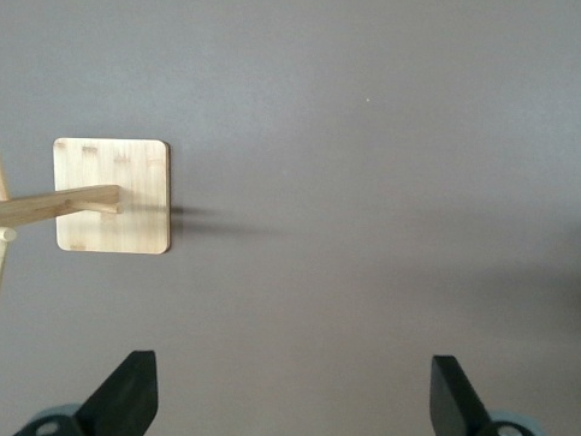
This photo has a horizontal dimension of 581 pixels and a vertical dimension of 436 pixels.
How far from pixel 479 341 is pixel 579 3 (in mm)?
481

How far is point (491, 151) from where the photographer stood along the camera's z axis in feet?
2.020

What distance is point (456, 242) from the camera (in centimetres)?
63.8

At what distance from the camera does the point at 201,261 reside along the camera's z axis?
680 millimetres

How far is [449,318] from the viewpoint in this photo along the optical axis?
65.5cm

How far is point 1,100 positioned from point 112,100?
0.159 metres

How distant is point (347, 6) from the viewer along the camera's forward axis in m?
0.608

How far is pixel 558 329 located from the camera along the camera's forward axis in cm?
64.0

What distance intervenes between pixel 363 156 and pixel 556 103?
0.269 meters

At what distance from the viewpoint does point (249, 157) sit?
65.1 cm

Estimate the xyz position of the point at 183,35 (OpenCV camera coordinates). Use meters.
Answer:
(-0.145, -0.249, 0.637)

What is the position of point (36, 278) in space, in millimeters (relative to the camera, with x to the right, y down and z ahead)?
(-371, 88, 710)

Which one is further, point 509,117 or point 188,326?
point 188,326

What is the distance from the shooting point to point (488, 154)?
0.617 m

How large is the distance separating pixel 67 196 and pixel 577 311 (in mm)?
683

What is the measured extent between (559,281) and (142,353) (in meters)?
0.639

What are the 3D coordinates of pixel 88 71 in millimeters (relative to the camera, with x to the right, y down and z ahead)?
(-279, -203, 657)

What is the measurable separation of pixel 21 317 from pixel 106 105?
13.50 inches

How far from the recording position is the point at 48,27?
654 mm

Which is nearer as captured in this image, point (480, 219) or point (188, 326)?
point (480, 219)

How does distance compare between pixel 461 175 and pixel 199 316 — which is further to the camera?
pixel 199 316
